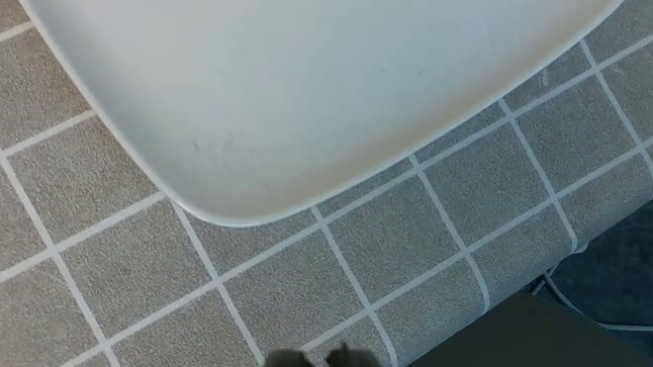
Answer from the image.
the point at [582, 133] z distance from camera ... 392 millimeters
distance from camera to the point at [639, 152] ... 400 millimeters
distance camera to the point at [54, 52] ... 314 millimeters
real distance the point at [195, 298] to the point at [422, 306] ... 92 millimeters
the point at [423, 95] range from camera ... 366 millimeters
